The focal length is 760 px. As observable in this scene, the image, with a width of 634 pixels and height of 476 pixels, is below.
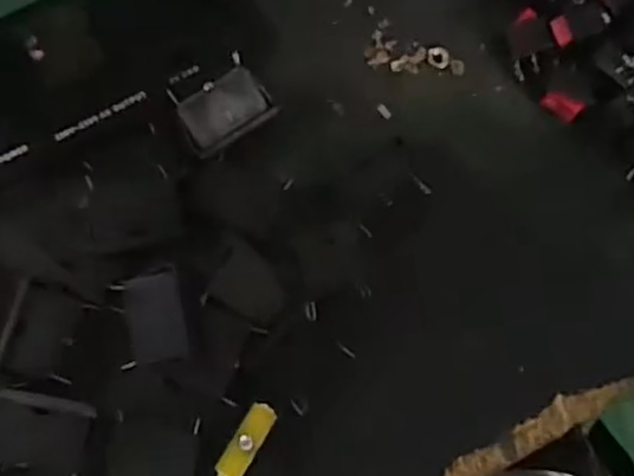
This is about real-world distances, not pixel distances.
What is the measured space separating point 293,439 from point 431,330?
6.6 centimetres

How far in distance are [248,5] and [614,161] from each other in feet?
0.522

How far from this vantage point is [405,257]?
0.290 m

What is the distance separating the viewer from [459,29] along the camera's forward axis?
0.309 m

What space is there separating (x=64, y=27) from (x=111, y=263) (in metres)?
0.101

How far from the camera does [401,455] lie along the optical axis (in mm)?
285

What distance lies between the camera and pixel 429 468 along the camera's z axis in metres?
0.284

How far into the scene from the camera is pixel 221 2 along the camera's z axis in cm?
30.7

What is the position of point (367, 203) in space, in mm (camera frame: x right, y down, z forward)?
(19, -13, 293)

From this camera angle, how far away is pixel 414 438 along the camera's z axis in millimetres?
285

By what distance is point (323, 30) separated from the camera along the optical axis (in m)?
0.309

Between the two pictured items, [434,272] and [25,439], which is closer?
[25,439]

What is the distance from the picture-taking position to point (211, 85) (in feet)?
0.940

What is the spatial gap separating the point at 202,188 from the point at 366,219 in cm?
6.3

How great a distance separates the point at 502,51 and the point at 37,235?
0.638 ft

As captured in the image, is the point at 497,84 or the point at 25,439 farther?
the point at 497,84

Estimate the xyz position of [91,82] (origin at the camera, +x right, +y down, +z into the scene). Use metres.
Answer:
(-0.089, -0.061, 0.298)

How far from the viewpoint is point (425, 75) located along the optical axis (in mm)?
309

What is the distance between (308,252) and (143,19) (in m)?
0.118

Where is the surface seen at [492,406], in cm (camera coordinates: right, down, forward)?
(6.7, 6.4, 29.0)

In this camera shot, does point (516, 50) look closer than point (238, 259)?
No
